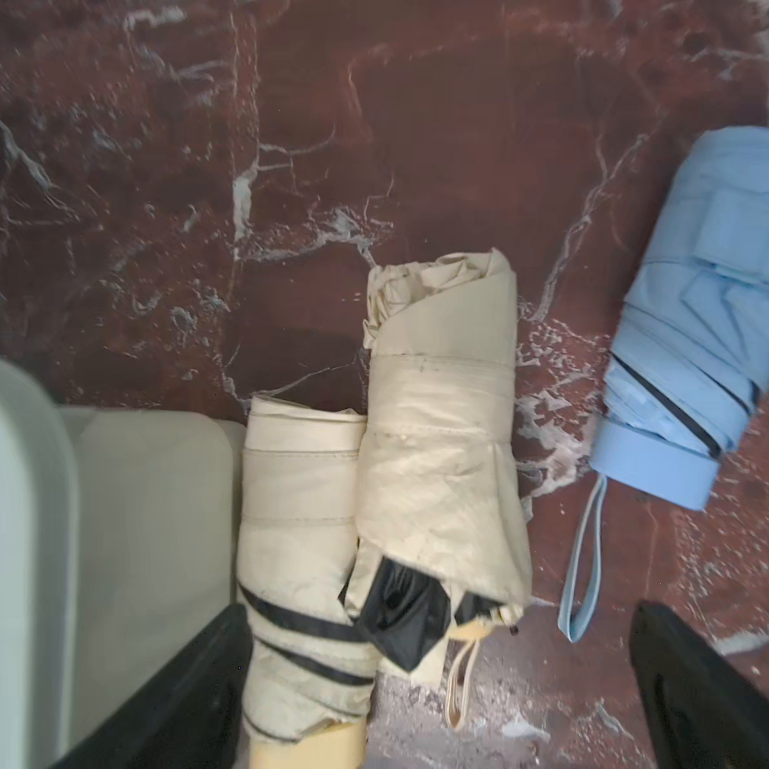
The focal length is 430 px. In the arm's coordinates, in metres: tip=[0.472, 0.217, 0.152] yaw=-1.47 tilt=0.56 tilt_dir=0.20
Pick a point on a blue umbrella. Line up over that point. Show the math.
Blue umbrella: at (710, 311)
Where the gripper would land: (457, 540)
Gap right in the image ≈ 0.107 m
Gap up in the image ≈ 0.086 m
Image right, in the arm's axes = (cos(yaw), sin(yaw)) = (cos(-1.47), sin(-1.47)) = (0.101, -0.995)
Image up, in the arm's axes = (-sin(yaw), cos(yaw)) = (0.995, 0.101)
Move = gap right * image right + gap up * image up = 0.107 * (0.101, -0.995) + 0.086 * (0.995, 0.101) = (0.096, -0.098) m
Target = tip + move = (0.472, 0.217) + (0.096, -0.098) = (0.568, 0.119) m
Length of the move = sqrt(0.096^2 + (-0.098)^2) = 0.137 m
Lined up before moving (within 0.02 m)? 0.137 >= 0.02, so no
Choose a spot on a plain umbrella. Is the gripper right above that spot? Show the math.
Plain umbrella: at (438, 433)
Where the gripper would land: (457, 540)
Gap right in the image ≈ -0.008 m
Gap up in the image ≈ 0.038 m
Image right, in the arm's axes = (cos(yaw), sin(yaw)) = (cos(-1.47), sin(-1.47)) = (0.101, -0.995)
Image up, in the arm's axes = (-sin(yaw), cos(yaw)) = (0.995, 0.101)
Move = gap right * image right + gap up * image up = -0.008 * (0.101, -0.995) + 0.038 * (0.995, 0.101) = (0.037, 0.012) m
Target = tip + move = (0.472, 0.217) + (0.037, 0.012) = (0.509, 0.229) m
Length of the move = sqrt(0.037^2 + 0.012^2) = 0.039 m
Lined up (within 0.02 m)? 0.039 >= 0.02, so no
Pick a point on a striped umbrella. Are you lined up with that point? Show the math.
Striped umbrella: at (298, 552)
Where the gripper would land: (457, 540)
Gap right in the image ≈ -0.071 m
Gap up in the image ≈ -0.012 m
Image right, in the arm's axes = (cos(yaw), sin(yaw)) = (cos(-1.47), sin(-1.47)) = (0.101, -0.995)
Image up, in the arm's axes = (-sin(yaw), cos(yaw)) = (0.995, 0.101)
Move = gap right * image right + gap up * image up = -0.071 * (0.101, -0.995) + (-0.012) * (0.995, 0.101) = (-0.019, 0.069) m
Target = tip + move = (0.472, 0.217) + (-0.019, 0.069) = (0.453, 0.286) m
Length of the move = sqrt((-0.019)^2 + 0.069^2) = 0.072 m
Lined up (within 0.02 m)? 0.072 >= 0.02, so no
